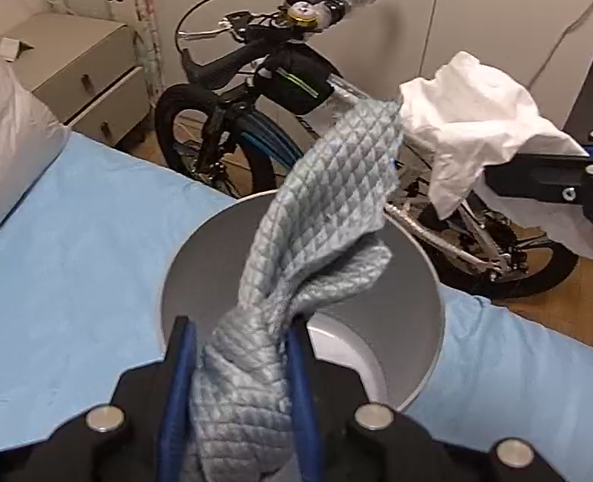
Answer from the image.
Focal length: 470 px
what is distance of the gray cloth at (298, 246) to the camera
12.2 centimeters.
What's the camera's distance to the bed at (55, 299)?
63.1 centimeters.
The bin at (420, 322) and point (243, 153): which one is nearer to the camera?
The bin at (420, 322).
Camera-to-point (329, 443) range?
7.7 centimeters.
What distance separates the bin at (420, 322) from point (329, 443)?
34.0 centimeters.
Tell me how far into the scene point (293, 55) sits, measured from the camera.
82.5 centimeters.
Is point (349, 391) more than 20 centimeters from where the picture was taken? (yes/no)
No.
